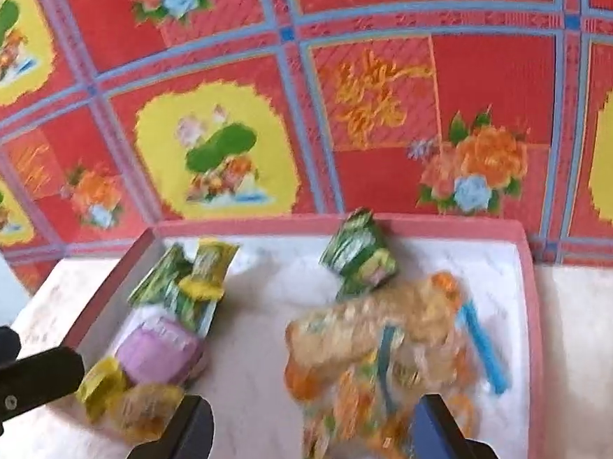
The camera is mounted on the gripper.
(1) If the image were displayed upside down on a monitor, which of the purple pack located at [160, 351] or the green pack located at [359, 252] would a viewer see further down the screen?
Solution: the green pack
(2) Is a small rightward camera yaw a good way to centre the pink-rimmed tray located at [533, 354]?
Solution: yes
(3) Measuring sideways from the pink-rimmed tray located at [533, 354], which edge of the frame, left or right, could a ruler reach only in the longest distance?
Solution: left
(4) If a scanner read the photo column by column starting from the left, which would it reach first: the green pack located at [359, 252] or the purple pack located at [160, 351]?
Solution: the purple pack
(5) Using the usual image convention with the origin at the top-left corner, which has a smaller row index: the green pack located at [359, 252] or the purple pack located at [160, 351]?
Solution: the green pack
